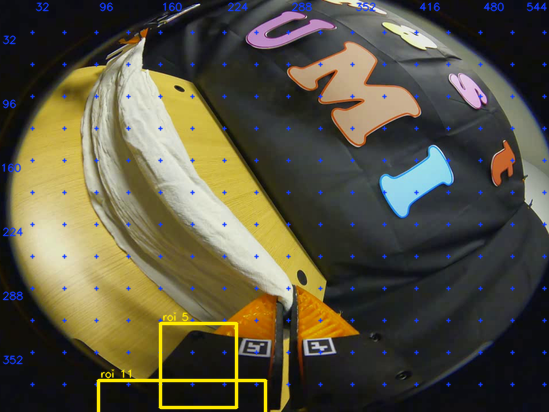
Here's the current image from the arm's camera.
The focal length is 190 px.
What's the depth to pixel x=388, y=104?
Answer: 40.1 cm
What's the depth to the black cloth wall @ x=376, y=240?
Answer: 57.2 cm
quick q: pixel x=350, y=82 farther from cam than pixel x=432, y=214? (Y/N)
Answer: N
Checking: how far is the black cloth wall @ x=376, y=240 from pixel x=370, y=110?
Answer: 50.1 cm
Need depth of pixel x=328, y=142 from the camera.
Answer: 53.8 cm
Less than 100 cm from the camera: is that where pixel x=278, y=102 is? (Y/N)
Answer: Y
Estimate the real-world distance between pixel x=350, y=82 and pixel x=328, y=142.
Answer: 24.8 cm
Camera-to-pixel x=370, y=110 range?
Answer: 43.5 cm
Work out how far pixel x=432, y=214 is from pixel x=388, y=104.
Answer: 46.6 cm
